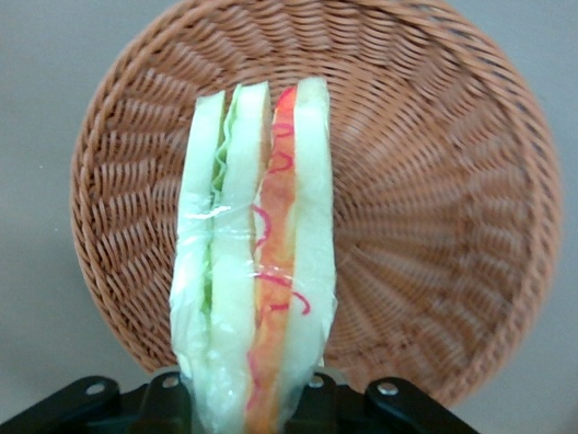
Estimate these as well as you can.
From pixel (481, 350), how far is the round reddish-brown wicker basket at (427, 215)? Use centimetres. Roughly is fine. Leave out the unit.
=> 9
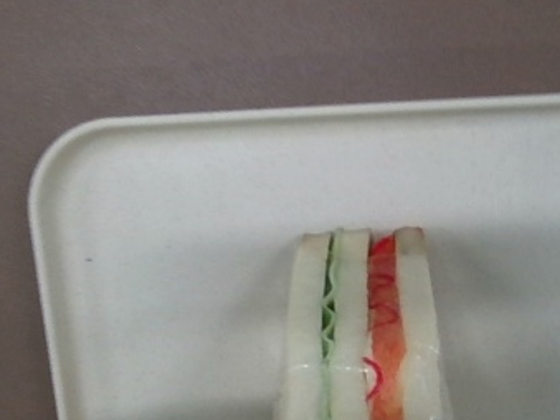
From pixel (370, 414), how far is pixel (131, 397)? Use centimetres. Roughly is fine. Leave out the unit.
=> 12
